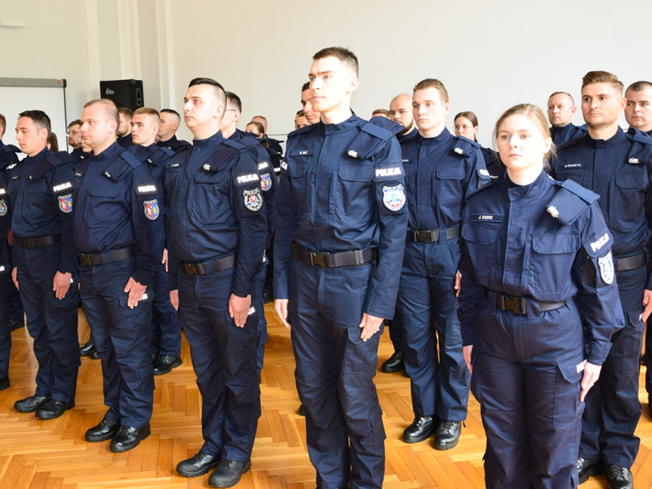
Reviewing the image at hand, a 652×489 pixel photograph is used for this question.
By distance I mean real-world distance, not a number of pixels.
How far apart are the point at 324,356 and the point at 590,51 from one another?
4910 millimetres

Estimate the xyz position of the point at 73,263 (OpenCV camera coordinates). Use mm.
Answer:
(-1322, 98, 3259)

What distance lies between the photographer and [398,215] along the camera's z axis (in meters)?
2.24

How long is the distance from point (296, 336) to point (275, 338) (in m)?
2.42

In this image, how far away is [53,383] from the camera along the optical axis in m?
3.50

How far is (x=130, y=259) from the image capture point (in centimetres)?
301

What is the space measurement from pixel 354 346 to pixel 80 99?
335 inches

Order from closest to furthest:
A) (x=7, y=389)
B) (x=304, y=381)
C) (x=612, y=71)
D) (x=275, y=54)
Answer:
(x=304, y=381) → (x=7, y=389) → (x=612, y=71) → (x=275, y=54)

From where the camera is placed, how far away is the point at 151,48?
30.2 ft

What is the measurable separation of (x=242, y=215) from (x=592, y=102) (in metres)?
1.49

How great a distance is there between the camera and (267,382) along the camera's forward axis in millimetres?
3841

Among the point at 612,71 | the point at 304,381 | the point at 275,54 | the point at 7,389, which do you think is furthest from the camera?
the point at 275,54

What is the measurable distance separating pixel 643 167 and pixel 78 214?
251 cm

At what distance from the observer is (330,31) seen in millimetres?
7698

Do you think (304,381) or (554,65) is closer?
(304,381)

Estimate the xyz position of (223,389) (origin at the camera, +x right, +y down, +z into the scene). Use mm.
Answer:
(-449, 636, 2751)

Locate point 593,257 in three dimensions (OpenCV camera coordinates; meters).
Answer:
(0.78, 0.04, 1.83)

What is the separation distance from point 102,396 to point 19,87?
6987 mm

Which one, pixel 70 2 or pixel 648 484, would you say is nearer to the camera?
pixel 648 484

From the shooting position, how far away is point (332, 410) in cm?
241

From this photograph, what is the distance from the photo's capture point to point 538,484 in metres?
1.98

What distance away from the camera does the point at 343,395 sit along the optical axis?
90.2 inches
